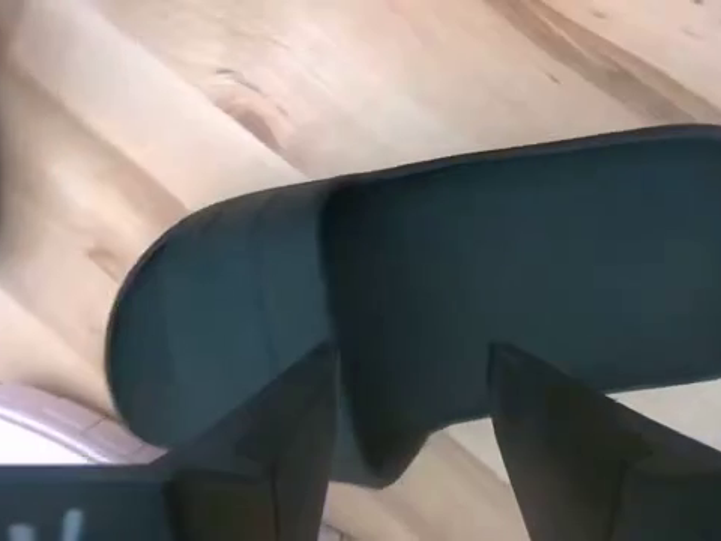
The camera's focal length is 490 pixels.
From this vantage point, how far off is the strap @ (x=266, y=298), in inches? 5.7 in
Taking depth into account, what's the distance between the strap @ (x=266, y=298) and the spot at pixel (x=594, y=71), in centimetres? 13.1 cm
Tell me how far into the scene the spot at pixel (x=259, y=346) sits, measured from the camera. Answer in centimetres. 14.8 cm
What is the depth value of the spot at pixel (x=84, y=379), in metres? 0.240 m
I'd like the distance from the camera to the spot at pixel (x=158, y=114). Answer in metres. 0.208 m
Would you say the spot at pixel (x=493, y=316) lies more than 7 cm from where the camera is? yes
